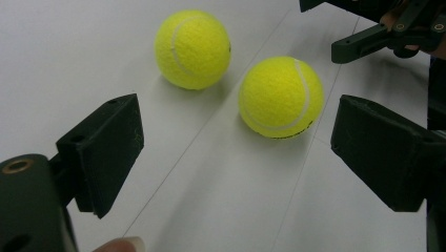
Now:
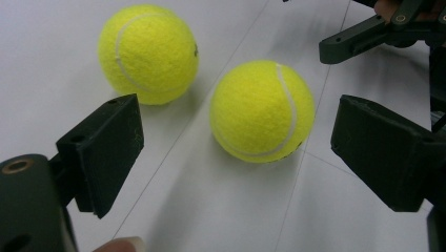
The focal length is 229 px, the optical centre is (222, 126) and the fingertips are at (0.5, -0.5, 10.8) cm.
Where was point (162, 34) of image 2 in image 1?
[208, 31]
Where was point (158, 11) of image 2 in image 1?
[204, 14]
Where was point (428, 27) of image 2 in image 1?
[423, 35]
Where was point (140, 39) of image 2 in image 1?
[191, 34]
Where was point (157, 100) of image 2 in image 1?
[197, 84]
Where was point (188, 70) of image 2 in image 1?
[224, 62]
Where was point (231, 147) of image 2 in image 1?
[256, 121]
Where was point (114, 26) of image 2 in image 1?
[171, 24]
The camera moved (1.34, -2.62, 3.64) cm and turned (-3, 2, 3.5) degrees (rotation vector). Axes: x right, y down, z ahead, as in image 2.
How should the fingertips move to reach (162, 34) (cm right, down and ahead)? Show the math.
Match in image 1: (208, 31)
Lens distortion: small
Corrected for the turn = (208, 31) rotated by (3, -2, -3.5) degrees = (193, 18)
Disparity in x = 193 - 162 = 31 px
Pixels from centre = 193 - 222 = -29 px
Depth = (focal length * move right - pixels from centre * move ahead) / disparity = (229 * 1.34 - (-29) * 3.64) / 31 = (306.86 - (-105.56)) / 31 = 412.42 / 31 = 13.3 cm
Right of the camera = (x - centre x) * depth / focal length = (162 - 222) * 13.3 / 229 = -3.5 cm
Down from the camera = (y - centre y) * depth / focal length = (34 - 126) * 13.3 / 229 = -5.3 cm
From the fingertips = (right, down, depth) - fingertips = (-3.5, -5.3, 13.3) - (0.5, -0.5, 10.8) = (-4.0, -4.8, 2.5) cm
Would the fingertips close on that exact spot? no
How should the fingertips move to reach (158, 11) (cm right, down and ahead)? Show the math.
Match in image 1: (204, 14)
Lens distortion: small
Corrected for the turn = (204, 14) rotated by (3, -2, -3.5) degrees = (188, 0)
Disparity in x = 188 - 158 = 30 px
Pixels from centre = 188 - 222 = -34 px
Depth = (focal length * move right - pixels from centre * move ahead) / disparity = (229 * 1.34 - (-34) * 3.64) / 30 = (306.86 - (-123.76)) / 30 = 430.62 / 30 = 14.4 cm
Right of the camera = (x - centre x) * depth / focal length = (158 - 222) * 14.4 / 229 = -4.0 cm
Down from the camera = (y - centre y) * depth / focal length = (11 - 126) * 14.4 / 229 = -7.2 cm
From the fingertips = (right, down, depth) - fingertips = (-4.0, -7.2, 14.4) - (0.5, -0.5, 10.8) = (-4.5, -6.7, 3.6) cm
Would the fingertips close on that exact spot? no
